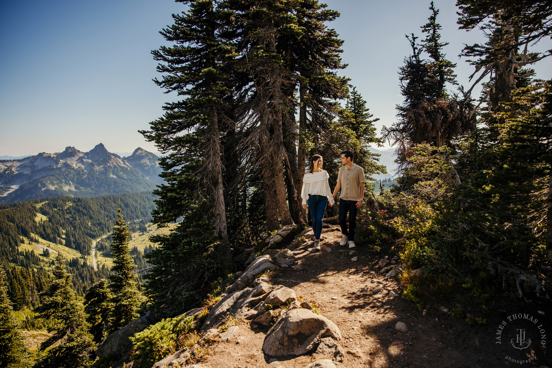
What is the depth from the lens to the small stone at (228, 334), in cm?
429.3
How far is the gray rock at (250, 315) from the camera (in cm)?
471.1
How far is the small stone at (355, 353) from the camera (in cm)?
337.9
